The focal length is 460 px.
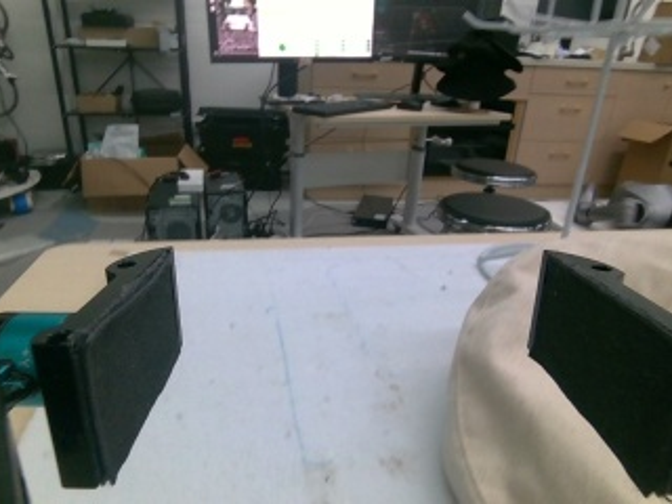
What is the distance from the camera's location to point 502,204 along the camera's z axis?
1.414 m

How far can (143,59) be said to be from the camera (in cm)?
279.1

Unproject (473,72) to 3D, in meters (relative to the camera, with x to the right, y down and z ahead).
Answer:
(0.482, -0.634, 1.631)

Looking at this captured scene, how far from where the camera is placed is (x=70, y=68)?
8.826 feet

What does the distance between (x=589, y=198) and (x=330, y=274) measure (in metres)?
2.612

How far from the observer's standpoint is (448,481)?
210 mm

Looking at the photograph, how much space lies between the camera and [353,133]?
2.674 meters

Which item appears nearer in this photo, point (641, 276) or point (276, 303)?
point (641, 276)

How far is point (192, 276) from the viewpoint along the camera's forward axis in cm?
38.3

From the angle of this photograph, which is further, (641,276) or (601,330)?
(641,276)

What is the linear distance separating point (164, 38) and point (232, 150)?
29.06 inches

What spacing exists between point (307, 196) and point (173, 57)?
123.2 centimetres

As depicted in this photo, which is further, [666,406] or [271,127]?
[271,127]

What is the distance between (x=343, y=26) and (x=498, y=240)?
1403 mm

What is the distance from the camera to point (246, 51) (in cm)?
159.0

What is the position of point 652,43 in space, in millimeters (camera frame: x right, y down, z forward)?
(1946, -1291, 2906)

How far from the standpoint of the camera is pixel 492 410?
199 millimetres

